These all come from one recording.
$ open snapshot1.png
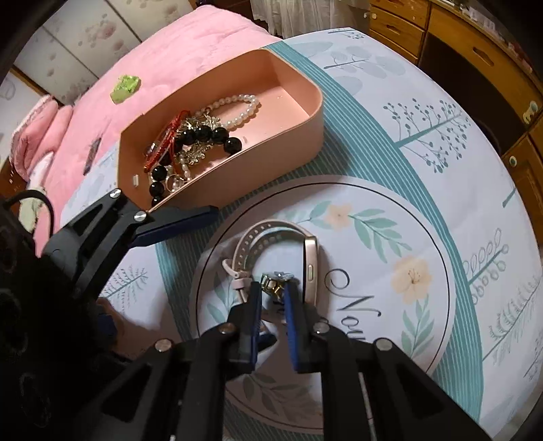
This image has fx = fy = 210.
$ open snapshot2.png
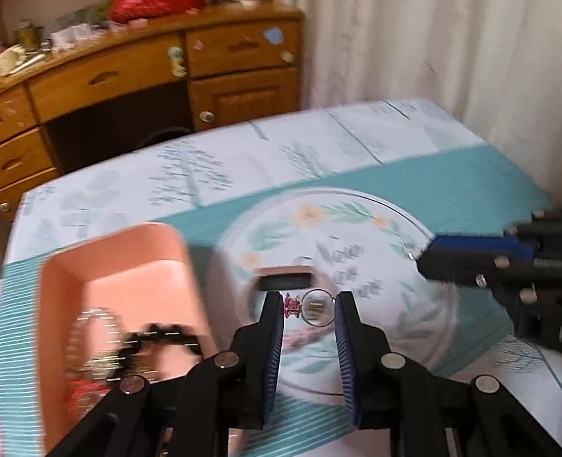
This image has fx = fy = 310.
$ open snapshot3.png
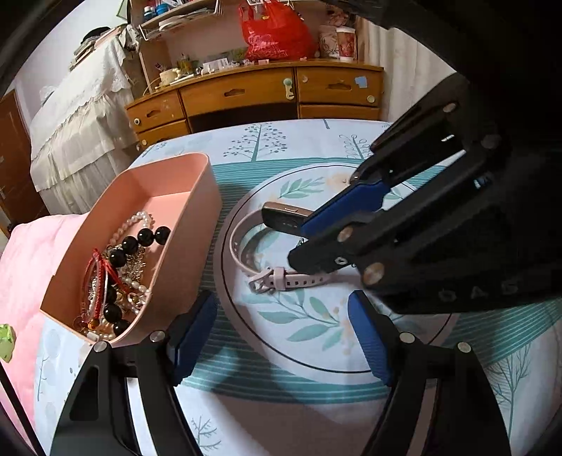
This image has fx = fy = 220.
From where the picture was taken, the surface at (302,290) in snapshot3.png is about 0.133 metres away.
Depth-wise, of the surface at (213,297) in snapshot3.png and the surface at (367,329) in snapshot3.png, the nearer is the surface at (367,329) in snapshot3.png.
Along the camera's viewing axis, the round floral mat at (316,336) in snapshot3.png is 0.113 metres out.
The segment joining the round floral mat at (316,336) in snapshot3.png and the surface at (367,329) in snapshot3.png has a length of 0.038 metres.
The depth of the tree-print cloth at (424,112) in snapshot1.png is 0.139 metres.
